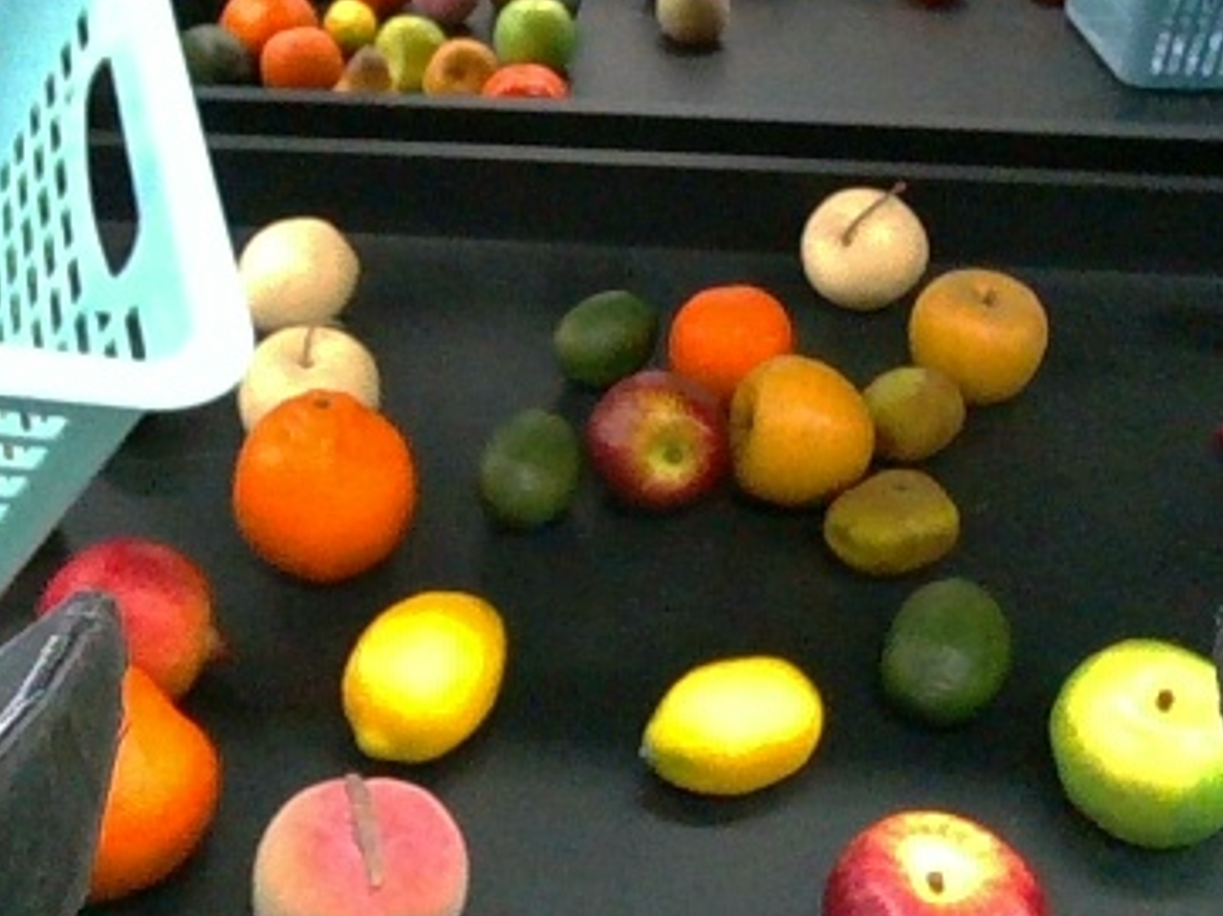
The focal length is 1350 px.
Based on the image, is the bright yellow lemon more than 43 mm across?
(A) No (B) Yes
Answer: B
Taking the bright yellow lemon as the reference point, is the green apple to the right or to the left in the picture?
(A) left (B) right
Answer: B
